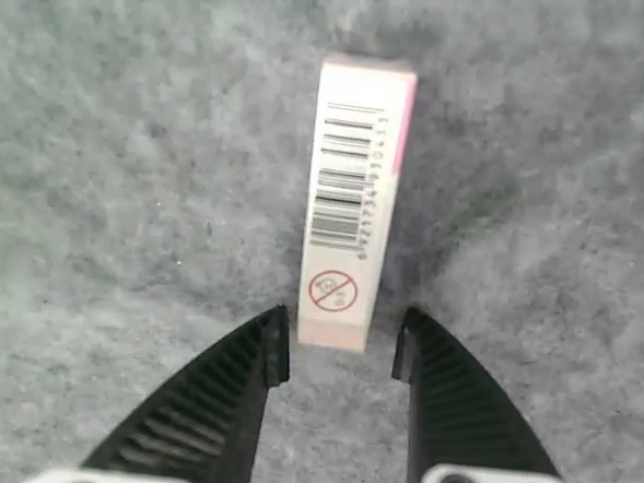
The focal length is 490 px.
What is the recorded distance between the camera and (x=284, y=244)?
115 millimetres

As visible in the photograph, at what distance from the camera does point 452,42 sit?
93mm

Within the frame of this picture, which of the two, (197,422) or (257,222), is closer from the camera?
(197,422)

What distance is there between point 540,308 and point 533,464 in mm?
48

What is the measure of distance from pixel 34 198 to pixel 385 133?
80 millimetres

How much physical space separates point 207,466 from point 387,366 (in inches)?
2.31

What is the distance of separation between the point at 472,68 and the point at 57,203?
94 mm

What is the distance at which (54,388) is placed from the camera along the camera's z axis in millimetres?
140

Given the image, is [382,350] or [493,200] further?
[382,350]

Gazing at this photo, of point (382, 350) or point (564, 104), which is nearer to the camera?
point (564, 104)

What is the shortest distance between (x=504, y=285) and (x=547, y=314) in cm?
1.4

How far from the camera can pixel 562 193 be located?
4.13 inches

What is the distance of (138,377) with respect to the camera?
0.448 feet

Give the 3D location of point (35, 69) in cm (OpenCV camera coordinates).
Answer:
(-5.7, -3.4, 10.0)

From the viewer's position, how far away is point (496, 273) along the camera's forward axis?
11.5 centimetres

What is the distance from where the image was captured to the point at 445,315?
121mm

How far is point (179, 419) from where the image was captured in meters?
0.092

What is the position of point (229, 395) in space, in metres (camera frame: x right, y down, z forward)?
(-0.019, 0.031, 0.100)

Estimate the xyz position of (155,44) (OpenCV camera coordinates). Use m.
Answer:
(-0.032, -0.038, 0.097)

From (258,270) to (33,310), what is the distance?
60 mm

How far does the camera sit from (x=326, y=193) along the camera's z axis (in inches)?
3.89
